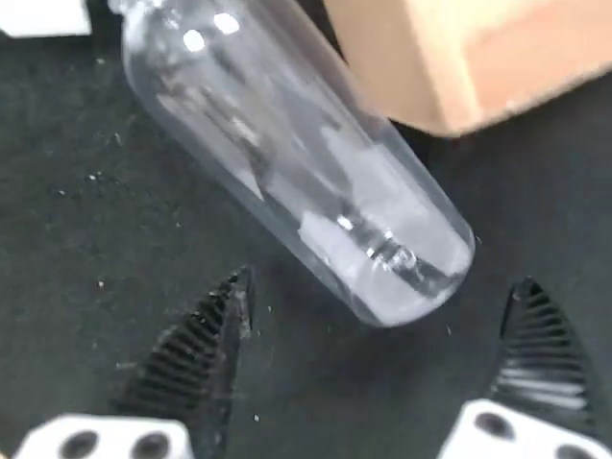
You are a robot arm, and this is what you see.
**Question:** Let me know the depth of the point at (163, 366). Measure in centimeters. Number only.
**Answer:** 9.4

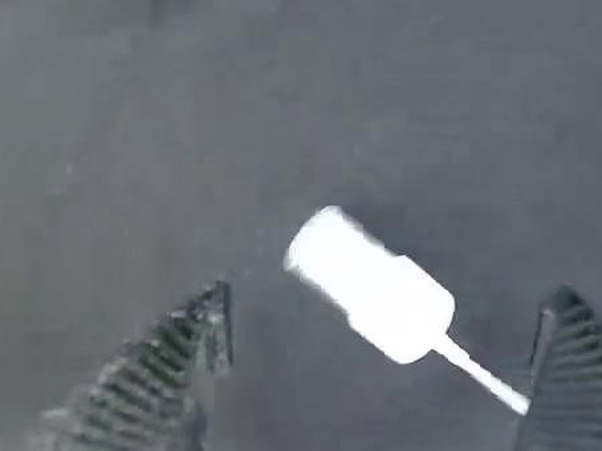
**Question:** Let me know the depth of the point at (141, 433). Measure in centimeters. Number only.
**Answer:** 8.9

